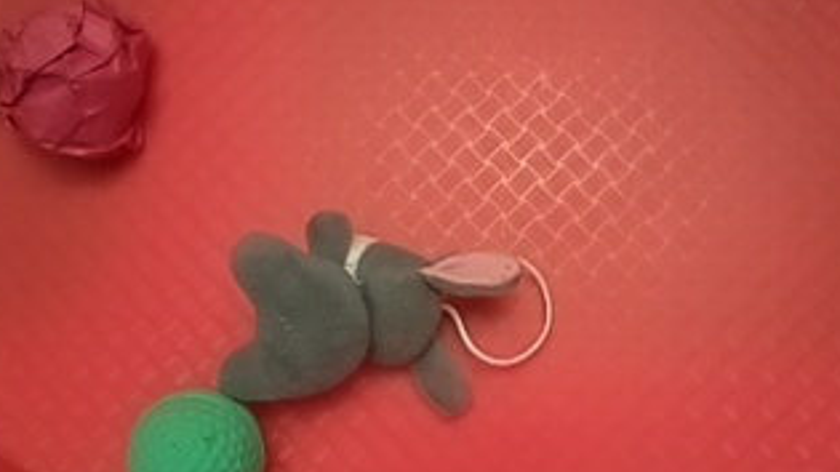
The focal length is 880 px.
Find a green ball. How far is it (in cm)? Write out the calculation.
Position in the image: (196, 462)
Edges: (129, 460), (265, 460)
Apparent size = 265 − 129 = 136 px
Real size ≈ 4.0 cm
Depth = focal length × real size / apparent size = 880 × 4.0 / 136 = 25.9 cm
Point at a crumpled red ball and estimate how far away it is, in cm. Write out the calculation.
Position in the image: (70, 84)
Edges: (42, 11), (106, 158)
Apparent size = √((106 − 42)² + (158 − 11)²) = 160 px
Real size ≈ 4.9 cm
Depth = focal length × real size / apparent size = 880 × 4.9 / 160 = 26.9 cm
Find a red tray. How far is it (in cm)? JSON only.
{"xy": [548, 452], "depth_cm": 28.1}
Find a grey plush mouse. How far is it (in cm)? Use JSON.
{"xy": [348, 318], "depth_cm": 27.2}
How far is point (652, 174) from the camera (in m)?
0.29
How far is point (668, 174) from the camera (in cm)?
28.8
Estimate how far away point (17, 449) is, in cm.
28.5
